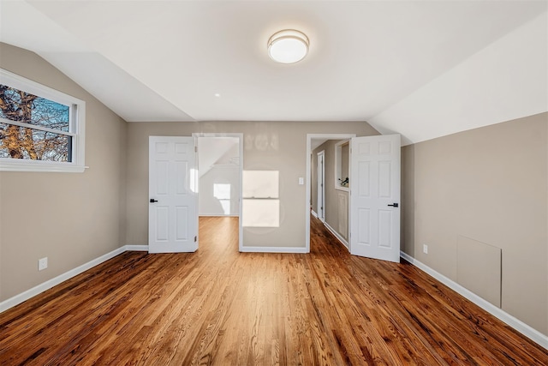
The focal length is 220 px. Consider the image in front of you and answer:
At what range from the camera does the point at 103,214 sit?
11.0ft

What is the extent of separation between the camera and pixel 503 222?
202 centimetres

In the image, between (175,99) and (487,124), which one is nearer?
(487,124)

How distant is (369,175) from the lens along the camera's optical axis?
11.5 feet

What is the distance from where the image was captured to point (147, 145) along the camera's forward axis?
12.6 ft

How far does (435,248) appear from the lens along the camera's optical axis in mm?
2854

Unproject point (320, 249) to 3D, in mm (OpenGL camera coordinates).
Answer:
(847, -1197, -3965)

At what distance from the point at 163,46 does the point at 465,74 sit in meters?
2.56

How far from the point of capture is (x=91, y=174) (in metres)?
3.11

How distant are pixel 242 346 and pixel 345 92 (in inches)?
105

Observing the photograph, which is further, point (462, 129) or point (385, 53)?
point (462, 129)

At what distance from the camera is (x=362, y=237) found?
3570mm

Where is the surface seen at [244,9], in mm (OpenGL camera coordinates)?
(-190, 1115, -1408)

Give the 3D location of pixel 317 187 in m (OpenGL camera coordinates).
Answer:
(1.40, -0.14, -7.07)

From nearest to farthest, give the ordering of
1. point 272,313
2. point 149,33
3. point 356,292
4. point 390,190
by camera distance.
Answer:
point 149,33 < point 272,313 < point 356,292 < point 390,190

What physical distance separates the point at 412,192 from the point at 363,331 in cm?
228

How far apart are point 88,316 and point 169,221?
70.5 inches

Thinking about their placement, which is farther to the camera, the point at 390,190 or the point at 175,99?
the point at 390,190

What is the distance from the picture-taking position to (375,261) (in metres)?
3.34

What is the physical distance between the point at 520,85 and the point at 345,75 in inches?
51.8

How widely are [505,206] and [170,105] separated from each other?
4092mm

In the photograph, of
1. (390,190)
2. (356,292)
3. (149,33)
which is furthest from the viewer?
(390,190)

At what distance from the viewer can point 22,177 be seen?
87.8 inches
